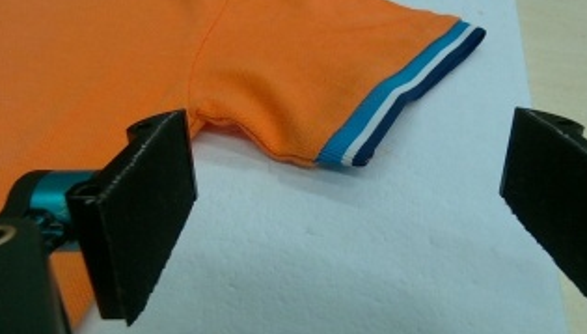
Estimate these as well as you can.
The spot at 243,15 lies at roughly 227 mm from the camera.
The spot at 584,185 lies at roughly 76 mm from the camera.
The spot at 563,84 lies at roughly 237 mm from the camera.
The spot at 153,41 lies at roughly 205 mm from the camera.
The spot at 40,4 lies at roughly 227 mm from the camera.
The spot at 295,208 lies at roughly 147 mm from the camera.
